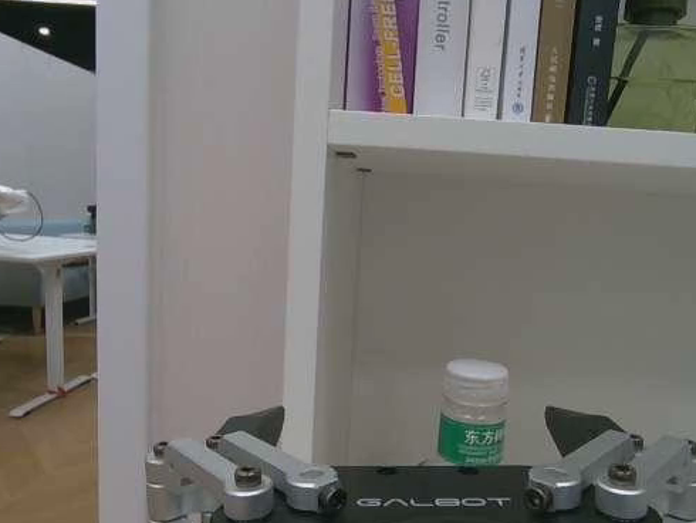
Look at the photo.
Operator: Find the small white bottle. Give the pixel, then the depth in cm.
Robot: 476,414, 31.9 cm
